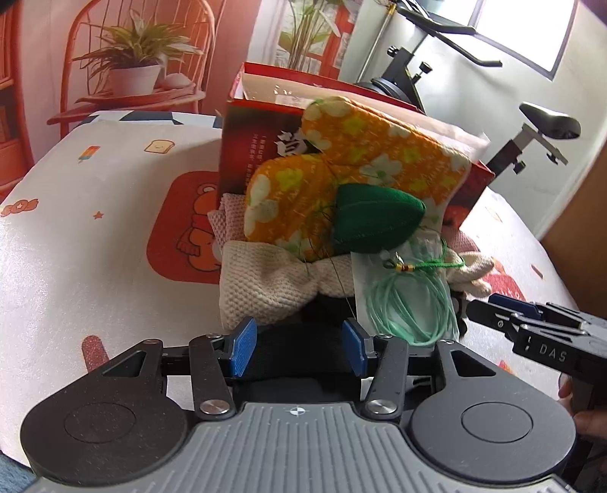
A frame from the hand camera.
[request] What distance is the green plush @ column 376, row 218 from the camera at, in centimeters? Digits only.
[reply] 21.1
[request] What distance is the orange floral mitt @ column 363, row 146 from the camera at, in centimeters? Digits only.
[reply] 21.5
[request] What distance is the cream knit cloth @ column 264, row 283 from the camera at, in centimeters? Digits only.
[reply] 20.4
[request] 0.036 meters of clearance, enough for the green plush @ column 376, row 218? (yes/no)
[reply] No
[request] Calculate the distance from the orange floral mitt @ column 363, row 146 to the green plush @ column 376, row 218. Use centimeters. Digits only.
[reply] 6.1
